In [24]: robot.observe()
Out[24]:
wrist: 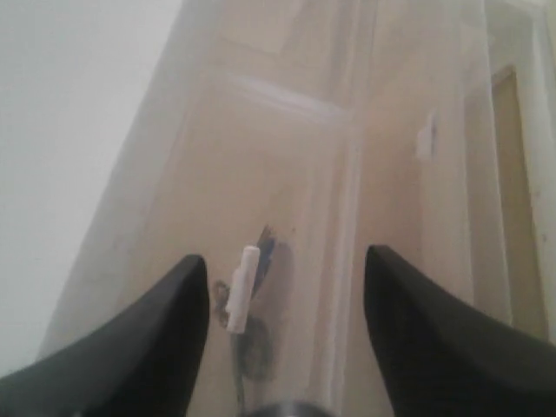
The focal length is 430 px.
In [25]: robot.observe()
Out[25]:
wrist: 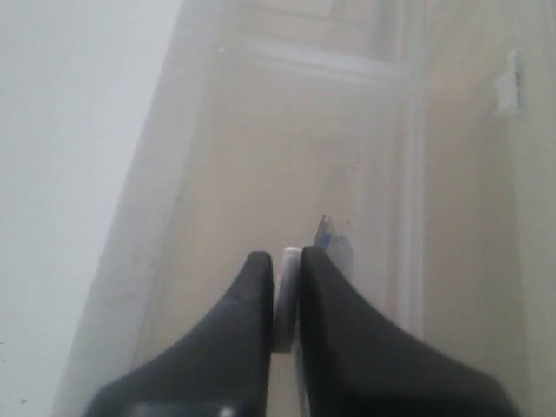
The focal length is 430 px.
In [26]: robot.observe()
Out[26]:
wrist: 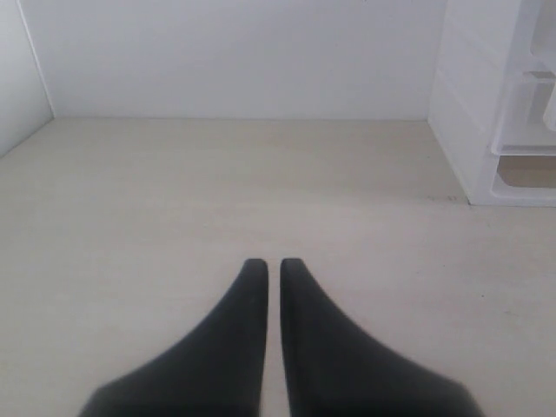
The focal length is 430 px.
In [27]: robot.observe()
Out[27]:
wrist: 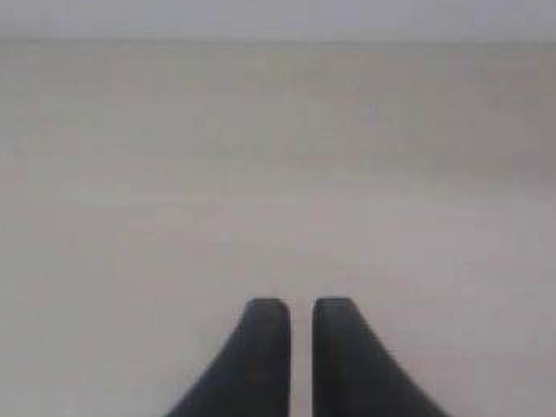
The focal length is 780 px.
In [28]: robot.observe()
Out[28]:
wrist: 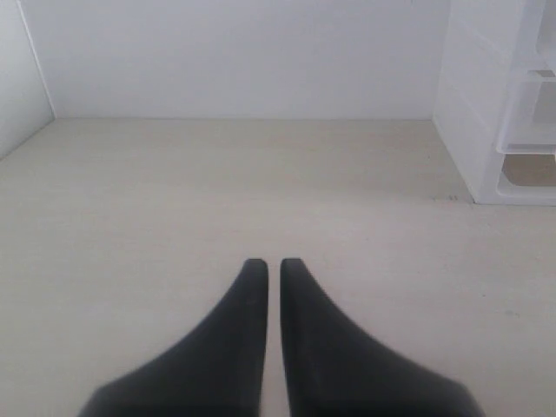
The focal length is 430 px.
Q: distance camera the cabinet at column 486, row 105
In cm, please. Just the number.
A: 42
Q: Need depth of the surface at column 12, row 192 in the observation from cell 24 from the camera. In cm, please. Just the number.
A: 34
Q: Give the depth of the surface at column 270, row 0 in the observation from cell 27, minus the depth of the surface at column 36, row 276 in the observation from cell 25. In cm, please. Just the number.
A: 29
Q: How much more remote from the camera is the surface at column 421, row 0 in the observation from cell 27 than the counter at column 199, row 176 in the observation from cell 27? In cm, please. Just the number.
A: 13
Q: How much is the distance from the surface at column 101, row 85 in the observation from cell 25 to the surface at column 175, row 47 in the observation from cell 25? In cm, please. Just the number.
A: 8
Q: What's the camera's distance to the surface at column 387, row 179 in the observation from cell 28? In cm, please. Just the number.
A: 47
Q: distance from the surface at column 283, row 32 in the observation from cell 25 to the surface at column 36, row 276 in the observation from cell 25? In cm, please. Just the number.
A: 26
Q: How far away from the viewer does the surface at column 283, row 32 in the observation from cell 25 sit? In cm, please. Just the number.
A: 34
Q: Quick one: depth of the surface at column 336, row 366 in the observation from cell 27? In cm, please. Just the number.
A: 9
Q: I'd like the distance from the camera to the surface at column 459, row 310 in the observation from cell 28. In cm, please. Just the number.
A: 31
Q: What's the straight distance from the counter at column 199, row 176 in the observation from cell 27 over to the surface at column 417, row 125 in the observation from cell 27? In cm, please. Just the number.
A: 15
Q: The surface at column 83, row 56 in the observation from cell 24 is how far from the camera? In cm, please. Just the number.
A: 40
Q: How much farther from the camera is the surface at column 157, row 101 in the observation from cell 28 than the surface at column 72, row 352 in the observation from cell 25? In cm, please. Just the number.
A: 33
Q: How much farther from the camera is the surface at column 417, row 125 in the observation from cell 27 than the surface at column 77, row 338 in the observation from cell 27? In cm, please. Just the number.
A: 14
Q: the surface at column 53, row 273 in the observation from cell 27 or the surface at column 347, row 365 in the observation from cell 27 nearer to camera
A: surface at column 347, row 365 in the observation from cell 27
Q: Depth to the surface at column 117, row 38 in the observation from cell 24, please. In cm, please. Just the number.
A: 42
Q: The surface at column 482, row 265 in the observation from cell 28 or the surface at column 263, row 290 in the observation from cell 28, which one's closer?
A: surface at column 263, row 290 in the observation from cell 28
